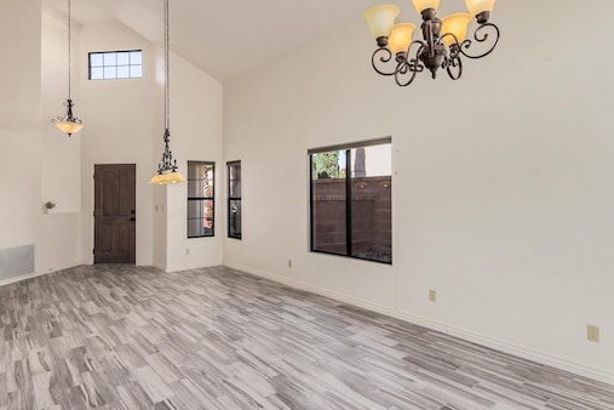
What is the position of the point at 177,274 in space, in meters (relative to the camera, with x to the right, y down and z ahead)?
(-2.46, 1.31, 6.47)

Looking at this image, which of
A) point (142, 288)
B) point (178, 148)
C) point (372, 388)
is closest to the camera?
point (372, 388)

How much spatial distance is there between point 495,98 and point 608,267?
5.52ft

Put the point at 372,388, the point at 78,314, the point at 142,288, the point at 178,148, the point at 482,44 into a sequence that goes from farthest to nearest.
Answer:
the point at 178,148 > the point at 142,288 > the point at 78,314 > the point at 482,44 > the point at 372,388

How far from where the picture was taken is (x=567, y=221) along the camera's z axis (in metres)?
3.08

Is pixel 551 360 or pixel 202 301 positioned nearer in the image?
pixel 551 360

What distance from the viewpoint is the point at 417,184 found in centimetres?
404

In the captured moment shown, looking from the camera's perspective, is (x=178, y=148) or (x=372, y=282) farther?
(x=178, y=148)

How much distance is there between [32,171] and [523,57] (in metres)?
7.50

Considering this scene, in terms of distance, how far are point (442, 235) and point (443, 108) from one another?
1.35m

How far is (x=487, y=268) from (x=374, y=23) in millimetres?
2548

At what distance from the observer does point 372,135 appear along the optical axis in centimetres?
448

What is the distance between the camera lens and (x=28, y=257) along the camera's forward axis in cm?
597

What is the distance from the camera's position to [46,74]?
646cm

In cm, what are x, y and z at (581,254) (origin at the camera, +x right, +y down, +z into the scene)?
(224, 40, 302)

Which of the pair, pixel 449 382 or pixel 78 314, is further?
pixel 78 314

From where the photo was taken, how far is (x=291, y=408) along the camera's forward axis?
2.49 meters

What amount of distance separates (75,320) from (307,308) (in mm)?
2846

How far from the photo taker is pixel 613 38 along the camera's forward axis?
112 inches

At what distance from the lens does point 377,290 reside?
4.50m

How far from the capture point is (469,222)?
11.9ft

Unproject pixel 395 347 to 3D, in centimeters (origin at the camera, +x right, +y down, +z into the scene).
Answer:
(85, 138, 350)

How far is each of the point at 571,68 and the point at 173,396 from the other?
4107 millimetres
